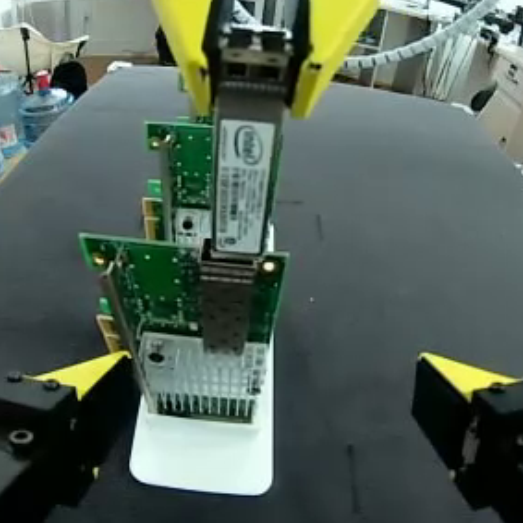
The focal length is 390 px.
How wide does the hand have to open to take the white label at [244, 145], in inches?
0.5 inches

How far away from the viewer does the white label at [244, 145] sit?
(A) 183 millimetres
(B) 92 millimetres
(B) 92 millimetres

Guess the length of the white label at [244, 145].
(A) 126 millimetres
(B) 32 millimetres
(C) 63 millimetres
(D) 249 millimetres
(B) 32 millimetres

